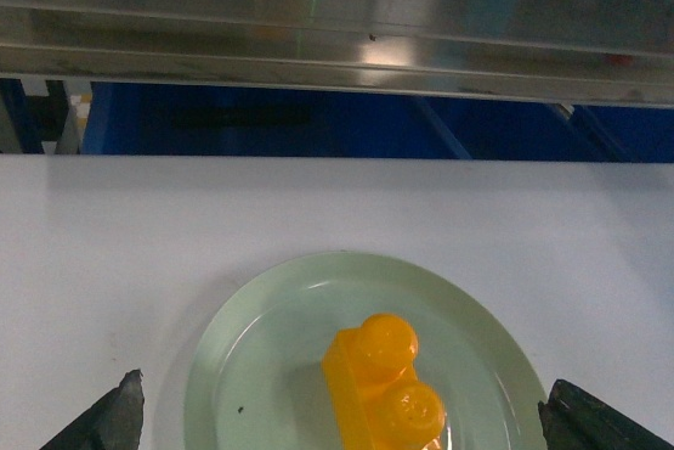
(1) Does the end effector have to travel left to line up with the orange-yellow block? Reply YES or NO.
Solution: NO
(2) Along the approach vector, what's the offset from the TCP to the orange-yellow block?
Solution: It's 7.0 centimeters.
